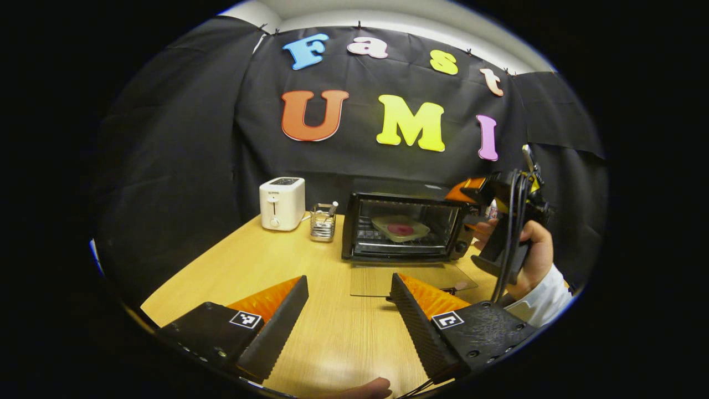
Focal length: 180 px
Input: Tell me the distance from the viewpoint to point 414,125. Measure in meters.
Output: approximately 0.693 meters
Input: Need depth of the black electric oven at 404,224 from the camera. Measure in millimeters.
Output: approximately 490 millimeters
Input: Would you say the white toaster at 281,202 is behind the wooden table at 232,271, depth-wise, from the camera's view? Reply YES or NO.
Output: YES
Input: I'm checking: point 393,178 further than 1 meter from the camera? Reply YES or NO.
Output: NO
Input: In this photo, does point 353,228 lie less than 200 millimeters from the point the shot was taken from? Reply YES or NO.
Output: NO
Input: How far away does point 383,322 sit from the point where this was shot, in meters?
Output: approximately 0.230 meters
